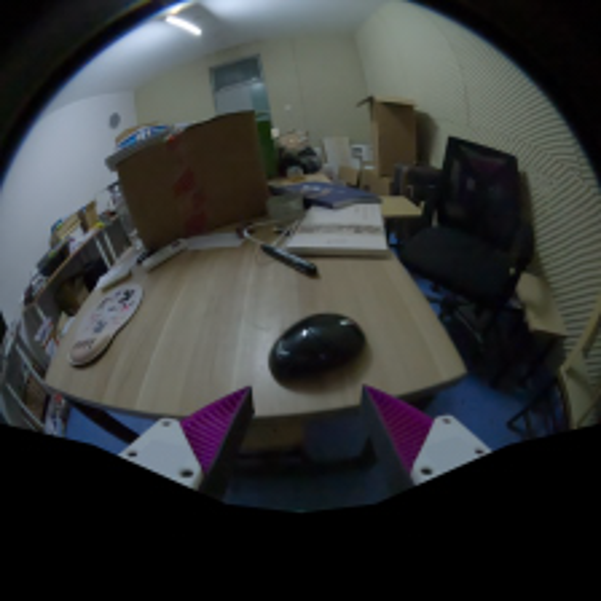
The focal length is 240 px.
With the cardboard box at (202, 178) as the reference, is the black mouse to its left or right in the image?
right
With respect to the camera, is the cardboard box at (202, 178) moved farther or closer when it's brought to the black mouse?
closer
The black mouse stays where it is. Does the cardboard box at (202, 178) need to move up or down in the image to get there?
down
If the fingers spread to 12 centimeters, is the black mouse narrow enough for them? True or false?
True.
